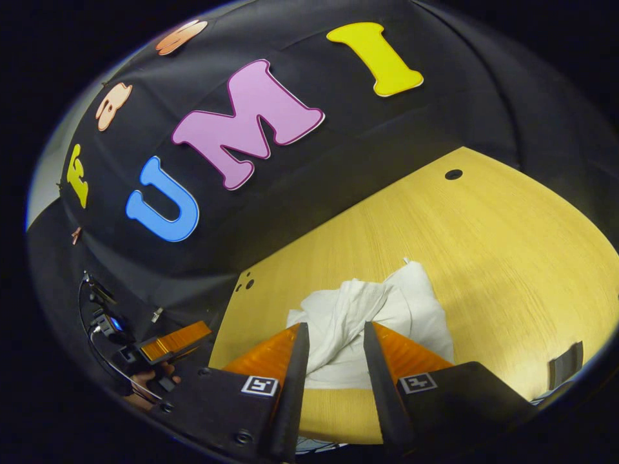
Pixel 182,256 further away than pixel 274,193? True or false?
true
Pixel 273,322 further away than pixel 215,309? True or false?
false
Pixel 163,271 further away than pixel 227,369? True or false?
true
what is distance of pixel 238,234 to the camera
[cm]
75.4 cm
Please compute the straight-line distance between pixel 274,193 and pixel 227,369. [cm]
62.3 cm
